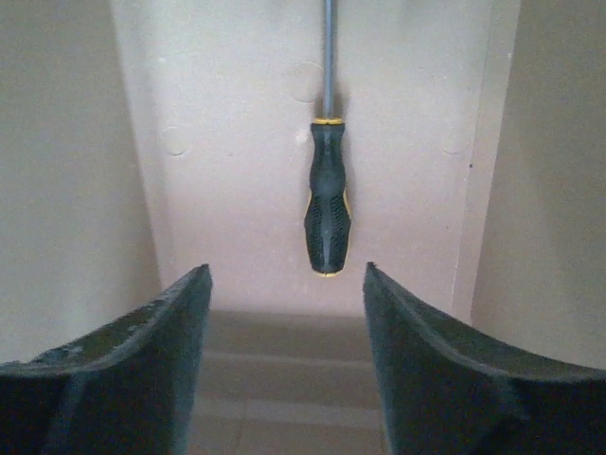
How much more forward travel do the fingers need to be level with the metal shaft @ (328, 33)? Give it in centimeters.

I'd say 11.4 cm.

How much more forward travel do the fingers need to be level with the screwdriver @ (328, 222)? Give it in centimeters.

I'd say 5.5 cm.

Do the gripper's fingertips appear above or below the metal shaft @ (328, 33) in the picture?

In the picture, the gripper's fingertips are below the metal shaft @ (328, 33).

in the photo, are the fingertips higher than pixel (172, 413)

Yes.

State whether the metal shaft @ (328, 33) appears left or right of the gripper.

The metal shaft @ (328, 33)? right.

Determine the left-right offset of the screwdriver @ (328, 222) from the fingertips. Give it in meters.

0.021 m to the right, roughly.

